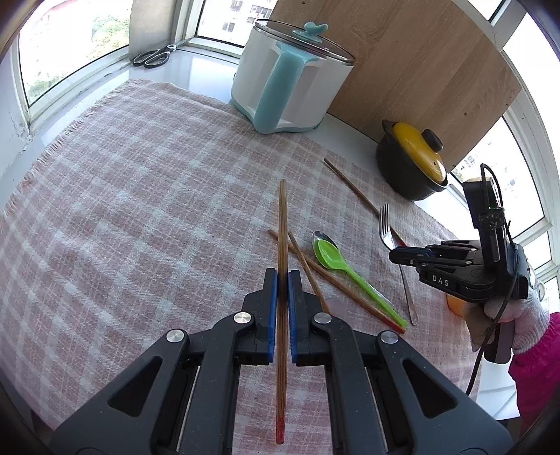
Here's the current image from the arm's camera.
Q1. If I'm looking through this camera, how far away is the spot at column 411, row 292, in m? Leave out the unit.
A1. 0.266

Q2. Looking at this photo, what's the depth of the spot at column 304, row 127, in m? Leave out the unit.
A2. 0.333

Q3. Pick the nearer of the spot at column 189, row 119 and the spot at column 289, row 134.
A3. spot at column 189, row 119

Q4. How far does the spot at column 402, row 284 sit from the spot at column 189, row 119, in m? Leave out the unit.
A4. 0.392

